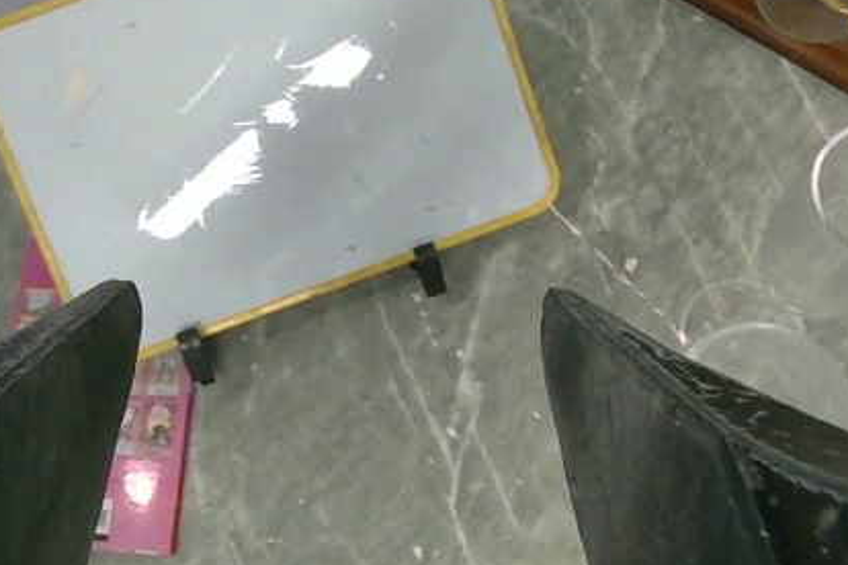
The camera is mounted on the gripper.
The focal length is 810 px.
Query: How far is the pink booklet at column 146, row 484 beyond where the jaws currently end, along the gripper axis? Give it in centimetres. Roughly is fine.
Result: Around 10 cm to go.
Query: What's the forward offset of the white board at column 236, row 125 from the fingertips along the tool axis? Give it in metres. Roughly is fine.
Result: 0.25 m in the pointing direction.
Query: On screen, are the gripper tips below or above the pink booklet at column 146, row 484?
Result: In the picture, the gripper tips are above the pink booklet at column 146, row 484.
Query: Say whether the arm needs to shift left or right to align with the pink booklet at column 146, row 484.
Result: Left, that's it.
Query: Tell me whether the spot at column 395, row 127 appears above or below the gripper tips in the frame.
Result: In the frame, the spot at column 395, row 127 is above the gripper tips.
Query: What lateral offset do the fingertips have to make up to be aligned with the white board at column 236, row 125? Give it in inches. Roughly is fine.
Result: Roughly 3 in left for the white board at column 236, row 125.
